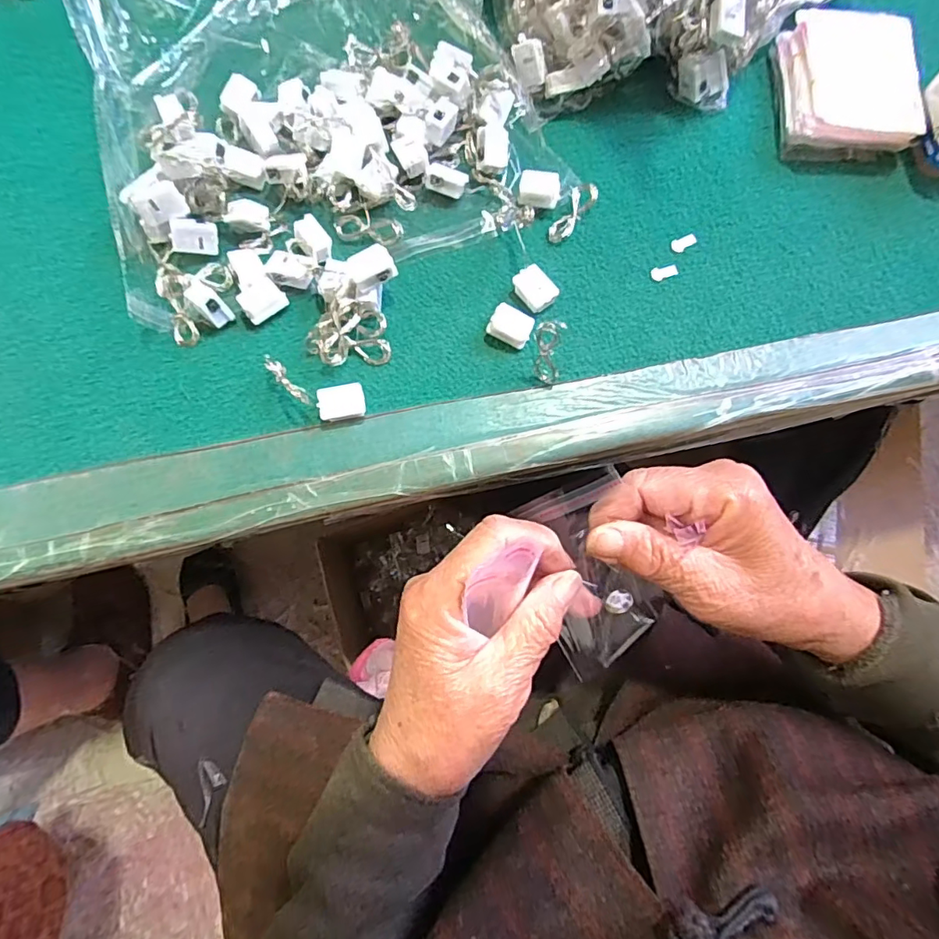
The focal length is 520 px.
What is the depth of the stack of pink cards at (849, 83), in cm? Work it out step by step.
Edges: (776, 83), (920, 83)
Physical size ≈ 10.4 cm
Size in pixels = 920 − 776 = 144 px
Distance from the camera = focal length × physical size / size in pixels = 520 × 10.4 / 144 = 37.6 cm
